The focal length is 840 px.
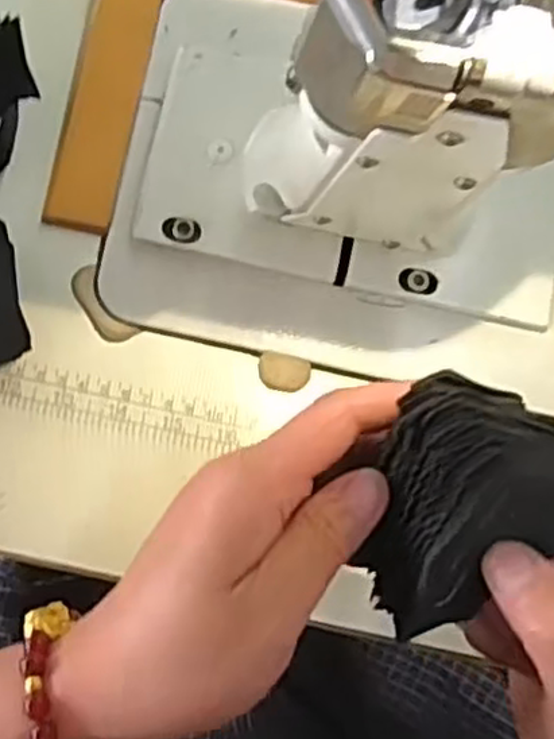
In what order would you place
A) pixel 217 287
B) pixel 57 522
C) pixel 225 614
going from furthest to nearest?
pixel 217 287 → pixel 57 522 → pixel 225 614

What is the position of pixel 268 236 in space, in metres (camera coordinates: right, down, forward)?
(-0.004, -0.063, 0.399)

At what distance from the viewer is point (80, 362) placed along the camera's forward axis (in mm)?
382

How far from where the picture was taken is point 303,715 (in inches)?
19.22

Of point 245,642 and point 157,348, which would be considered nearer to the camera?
point 245,642

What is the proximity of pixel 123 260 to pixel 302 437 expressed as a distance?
0.164 m

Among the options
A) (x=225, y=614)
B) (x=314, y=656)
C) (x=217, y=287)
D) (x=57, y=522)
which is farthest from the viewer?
(x=314, y=656)

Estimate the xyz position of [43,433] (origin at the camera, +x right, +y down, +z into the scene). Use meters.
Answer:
(-0.104, 0.029, 0.371)

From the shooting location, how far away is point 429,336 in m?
0.414

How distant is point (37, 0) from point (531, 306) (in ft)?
0.958

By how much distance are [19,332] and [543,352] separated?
0.810 feet

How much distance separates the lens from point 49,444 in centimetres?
37.1

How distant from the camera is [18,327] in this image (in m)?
0.365

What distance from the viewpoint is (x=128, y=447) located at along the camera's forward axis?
1.234ft

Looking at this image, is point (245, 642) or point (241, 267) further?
point (241, 267)

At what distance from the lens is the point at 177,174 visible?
398 mm

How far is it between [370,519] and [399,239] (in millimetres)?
170

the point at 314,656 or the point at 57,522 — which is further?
the point at 314,656

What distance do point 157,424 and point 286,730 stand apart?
0.190 meters

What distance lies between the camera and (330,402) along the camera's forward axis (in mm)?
276

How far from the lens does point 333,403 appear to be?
0.276 metres

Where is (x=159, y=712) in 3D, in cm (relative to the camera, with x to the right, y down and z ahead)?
(-3.4, 9.6, 24.3)

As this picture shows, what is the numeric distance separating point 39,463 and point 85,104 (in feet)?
0.586
